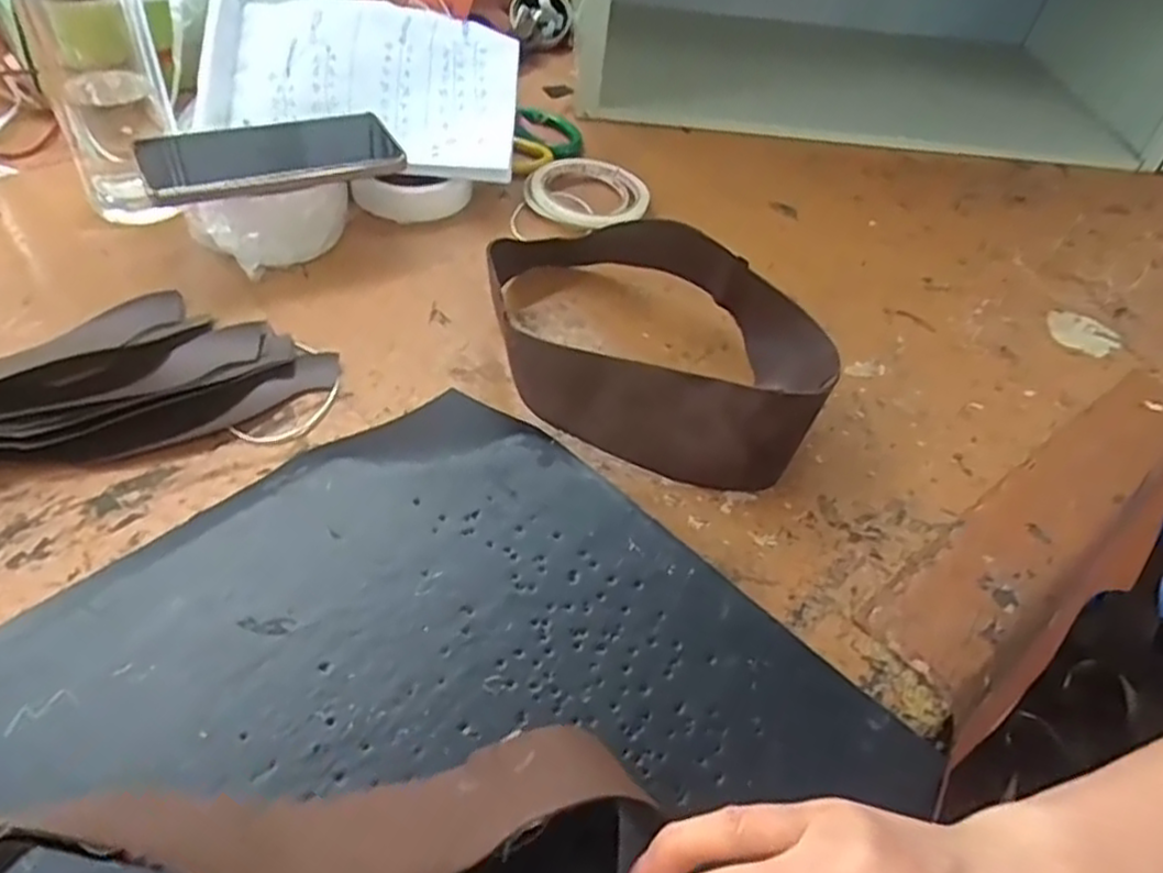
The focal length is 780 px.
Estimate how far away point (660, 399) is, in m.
0.453
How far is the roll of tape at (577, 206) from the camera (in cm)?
62.8
